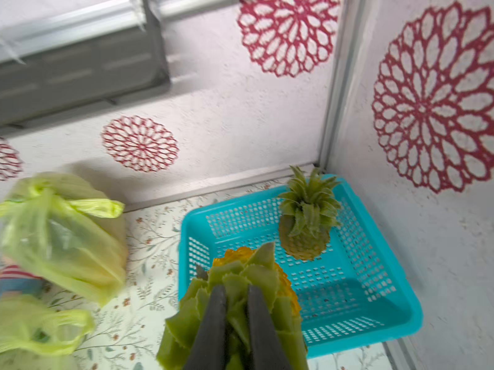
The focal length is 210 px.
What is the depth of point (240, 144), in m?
0.543
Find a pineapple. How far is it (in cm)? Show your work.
Pixel: (310, 207)
Edge pixels: (282, 213), (337, 213)
Size in pixels = 337 - 282 = 55 px
True size ≈ 8.7 cm
Distance from the camera = focal length * true size / size in pixels = 210 * 8.7 / 55 = 33.2 cm
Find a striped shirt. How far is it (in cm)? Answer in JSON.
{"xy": [12, 271], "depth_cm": 47.9}
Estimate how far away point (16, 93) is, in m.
0.317
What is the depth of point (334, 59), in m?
0.406
